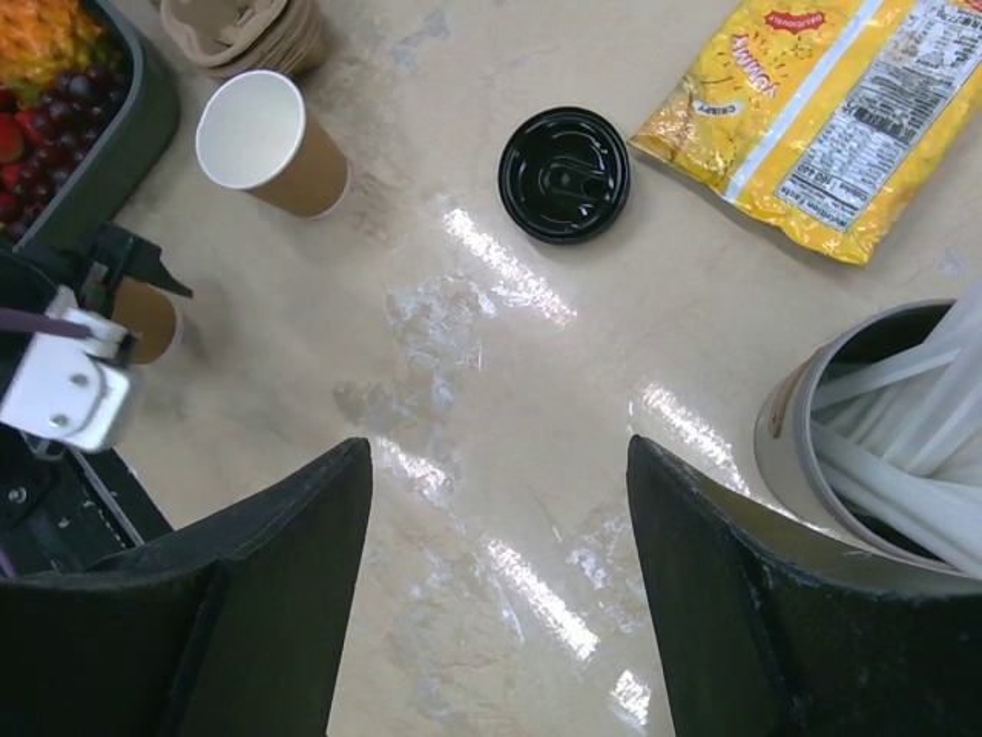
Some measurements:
Imagine arms parked at each side of the frame. Which arm, left or right, would need to stretch more to reach the yellow crisp bag @ (817, 111)?
Answer: left
With x set to the black lid @ (563, 175)'s center column, would img[:, :x] contain the kraft cup @ (261, 145)'s center?
Answer: yes
If a perception system reported the black lid @ (563, 175)'s side relative to the gripper in the camera view without error, which side would it report, right or left?
Answer: right
